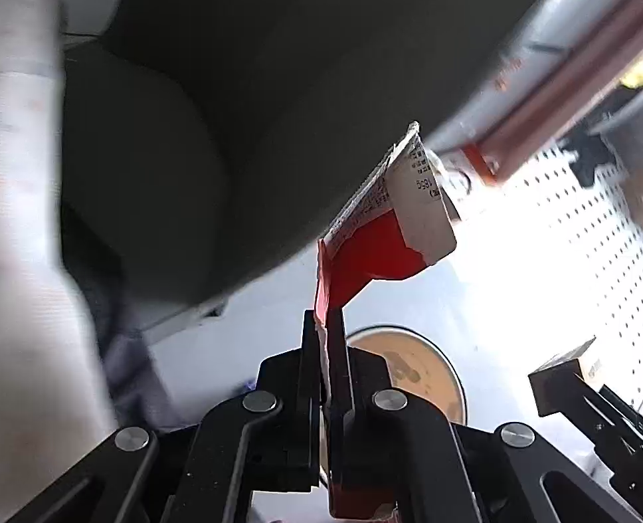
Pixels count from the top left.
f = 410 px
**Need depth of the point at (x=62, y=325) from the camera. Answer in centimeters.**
approx. 11.3 centimeters

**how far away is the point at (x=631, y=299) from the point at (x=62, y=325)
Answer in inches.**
approx. 84.2 inches

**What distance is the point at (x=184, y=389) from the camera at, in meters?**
approx. 0.764 meters

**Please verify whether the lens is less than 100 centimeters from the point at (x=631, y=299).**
no

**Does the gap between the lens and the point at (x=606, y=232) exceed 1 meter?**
yes

